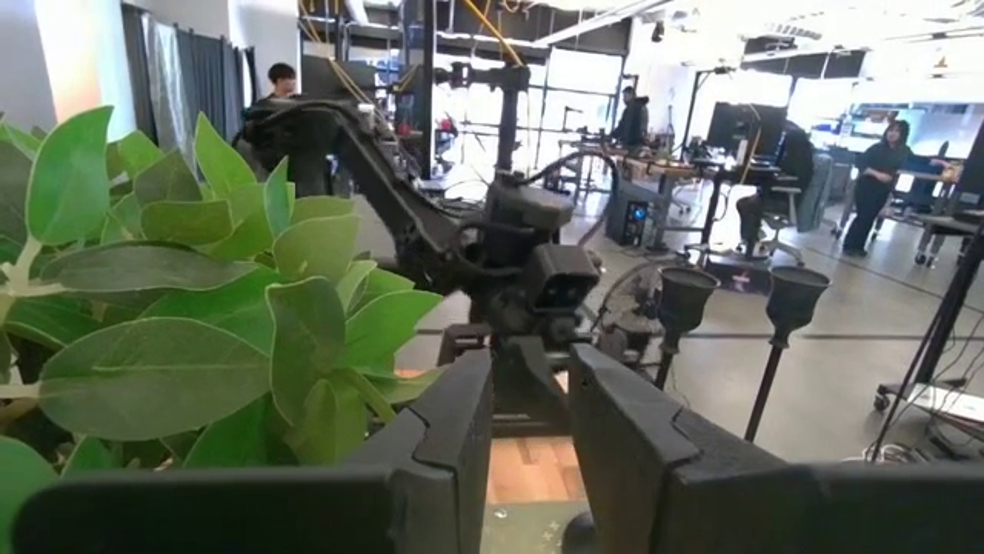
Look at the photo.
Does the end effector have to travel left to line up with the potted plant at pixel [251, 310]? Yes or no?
Yes.
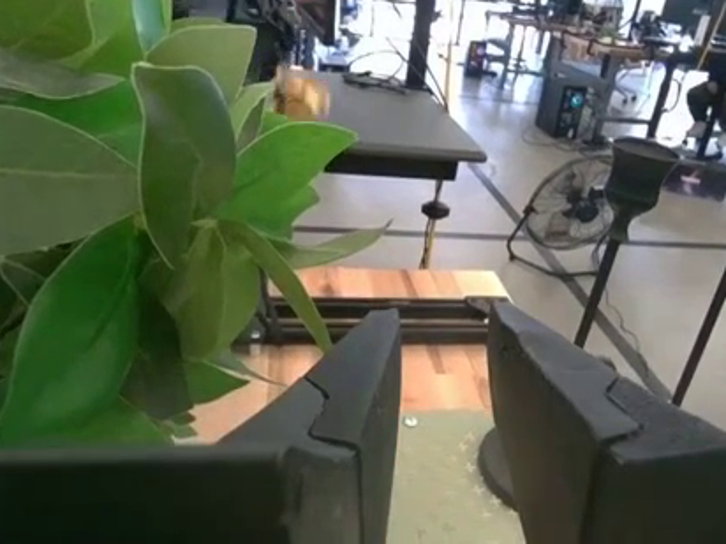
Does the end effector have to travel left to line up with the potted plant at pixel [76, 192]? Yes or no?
Yes.
